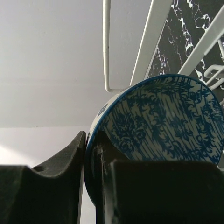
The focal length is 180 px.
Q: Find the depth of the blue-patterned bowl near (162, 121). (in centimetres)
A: 17.7 centimetres
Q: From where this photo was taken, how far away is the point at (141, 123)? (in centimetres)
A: 17.5 centimetres
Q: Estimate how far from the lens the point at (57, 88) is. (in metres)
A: 0.678 metres
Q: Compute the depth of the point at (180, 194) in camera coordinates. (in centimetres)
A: 3.1 centimetres
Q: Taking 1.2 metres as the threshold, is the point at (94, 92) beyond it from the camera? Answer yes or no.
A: no
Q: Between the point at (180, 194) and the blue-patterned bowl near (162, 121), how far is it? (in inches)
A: 5.9 inches
